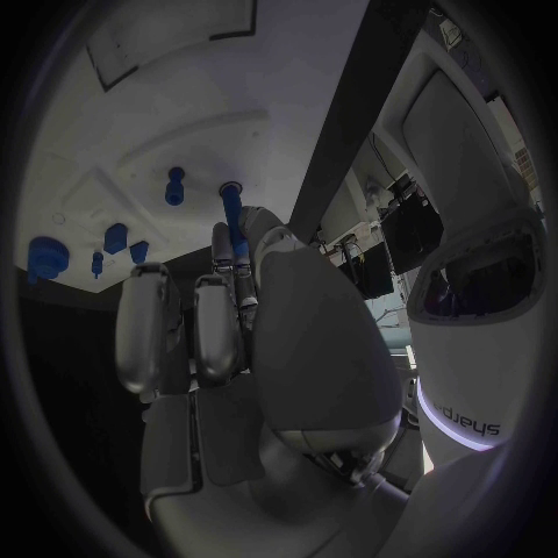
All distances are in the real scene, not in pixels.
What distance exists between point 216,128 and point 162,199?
0.229 feet

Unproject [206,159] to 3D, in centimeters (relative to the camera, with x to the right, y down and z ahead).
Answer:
(-5.0, -7.0, 9.5)

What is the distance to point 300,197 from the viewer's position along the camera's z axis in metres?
0.192

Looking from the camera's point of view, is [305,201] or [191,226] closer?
[191,226]

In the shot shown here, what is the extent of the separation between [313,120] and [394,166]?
2.975ft

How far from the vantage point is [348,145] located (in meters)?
0.131

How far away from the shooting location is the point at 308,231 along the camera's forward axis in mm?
319

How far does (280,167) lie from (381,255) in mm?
1248

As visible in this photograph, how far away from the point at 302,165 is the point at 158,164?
129 millimetres

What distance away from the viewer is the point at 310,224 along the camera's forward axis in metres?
0.291

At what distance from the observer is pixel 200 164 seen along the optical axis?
3.78 inches

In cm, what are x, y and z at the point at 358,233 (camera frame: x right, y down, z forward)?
(67.7, -29.9, 114.5)

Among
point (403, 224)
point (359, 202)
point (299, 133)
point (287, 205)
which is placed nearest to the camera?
point (299, 133)

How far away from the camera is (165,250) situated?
17.6 cm

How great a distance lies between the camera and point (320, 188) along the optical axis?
19.1cm

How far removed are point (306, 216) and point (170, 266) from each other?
23.8 cm

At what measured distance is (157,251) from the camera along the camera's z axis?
0.167 metres

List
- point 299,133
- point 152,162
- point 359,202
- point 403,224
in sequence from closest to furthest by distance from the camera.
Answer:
point 152,162 < point 299,133 < point 403,224 < point 359,202

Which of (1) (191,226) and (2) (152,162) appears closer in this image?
(2) (152,162)

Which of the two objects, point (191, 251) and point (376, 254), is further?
point (376, 254)

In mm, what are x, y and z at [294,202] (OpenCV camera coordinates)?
(26, -82, 201)

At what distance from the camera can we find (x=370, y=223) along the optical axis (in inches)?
44.06
